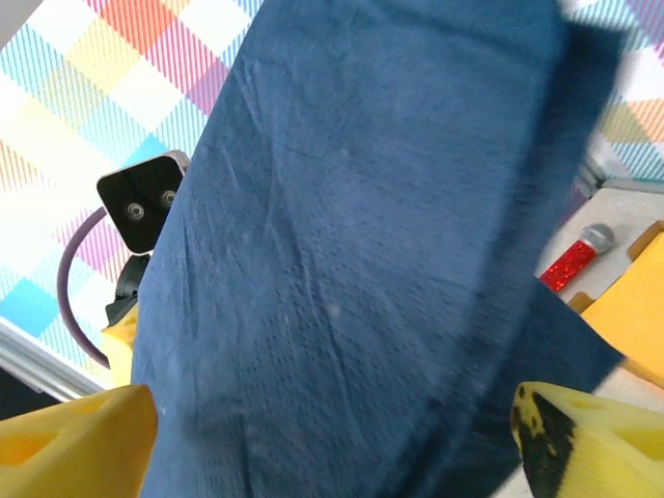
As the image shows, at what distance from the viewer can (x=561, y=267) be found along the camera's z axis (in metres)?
0.69

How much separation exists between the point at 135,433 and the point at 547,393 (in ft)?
0.28

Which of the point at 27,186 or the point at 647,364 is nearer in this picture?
the point at 647,364

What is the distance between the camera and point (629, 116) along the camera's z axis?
66.8cm

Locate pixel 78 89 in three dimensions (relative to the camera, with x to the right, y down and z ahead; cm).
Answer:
(-40.8, -26.4, 66.3)

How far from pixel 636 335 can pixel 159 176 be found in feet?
1.99

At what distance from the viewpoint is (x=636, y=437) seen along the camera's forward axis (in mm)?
69

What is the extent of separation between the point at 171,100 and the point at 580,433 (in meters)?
0.75

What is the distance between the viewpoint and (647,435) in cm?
7.0

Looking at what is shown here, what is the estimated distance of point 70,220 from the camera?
0.72 meters

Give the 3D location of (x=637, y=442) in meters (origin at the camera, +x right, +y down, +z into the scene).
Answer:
(0.053, 0.033, 0.069)

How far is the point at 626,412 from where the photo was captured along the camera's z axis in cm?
7.4

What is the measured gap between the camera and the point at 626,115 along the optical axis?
672 mm

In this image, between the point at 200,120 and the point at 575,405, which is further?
the point at 200,120

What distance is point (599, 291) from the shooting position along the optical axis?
65.0 cm

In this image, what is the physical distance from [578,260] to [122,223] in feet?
2.35
